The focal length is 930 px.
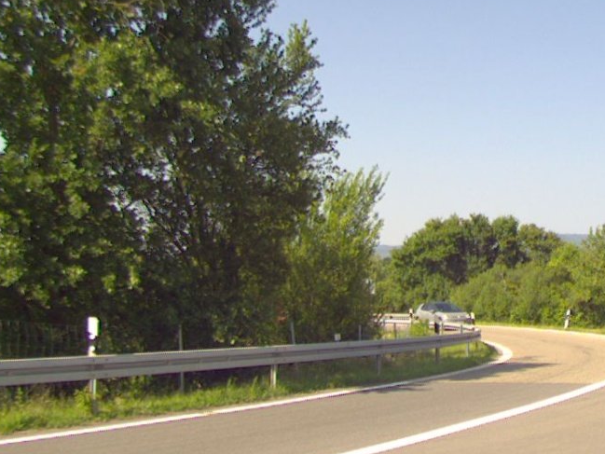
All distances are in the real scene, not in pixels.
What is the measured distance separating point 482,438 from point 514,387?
246 inches

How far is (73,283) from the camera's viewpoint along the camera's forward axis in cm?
1737

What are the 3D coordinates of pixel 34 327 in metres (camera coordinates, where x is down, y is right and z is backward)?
(1.75, -4.71, -17.18)

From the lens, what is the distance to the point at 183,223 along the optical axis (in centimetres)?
1800

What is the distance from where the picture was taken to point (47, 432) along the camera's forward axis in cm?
1136

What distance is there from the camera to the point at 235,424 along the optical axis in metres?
11.4

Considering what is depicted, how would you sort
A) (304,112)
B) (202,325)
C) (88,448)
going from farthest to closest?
(304,112)
(202,325)
(88,448)

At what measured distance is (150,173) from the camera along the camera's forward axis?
57.0 feet

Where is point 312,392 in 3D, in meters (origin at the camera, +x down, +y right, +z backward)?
(2.74, 0.20, -15.95)

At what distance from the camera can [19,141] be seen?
15.4 m

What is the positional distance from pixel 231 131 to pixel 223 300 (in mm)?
3315

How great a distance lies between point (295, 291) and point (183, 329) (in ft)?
27.1

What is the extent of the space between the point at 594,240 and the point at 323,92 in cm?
4362

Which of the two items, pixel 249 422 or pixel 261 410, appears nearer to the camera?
pixel 249 422

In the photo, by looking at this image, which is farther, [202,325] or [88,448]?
[202,325]

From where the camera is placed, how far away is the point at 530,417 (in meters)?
11.0

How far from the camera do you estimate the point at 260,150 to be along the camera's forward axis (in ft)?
62.5

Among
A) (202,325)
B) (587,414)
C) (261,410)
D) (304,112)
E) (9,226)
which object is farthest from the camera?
(304,112)

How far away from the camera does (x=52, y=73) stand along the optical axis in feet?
55.3

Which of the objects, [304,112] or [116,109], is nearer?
[116,109]

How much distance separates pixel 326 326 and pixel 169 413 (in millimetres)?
13877

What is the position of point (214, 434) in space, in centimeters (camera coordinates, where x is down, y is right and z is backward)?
(226, -96, -1052)

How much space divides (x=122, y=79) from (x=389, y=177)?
14162 millimetres
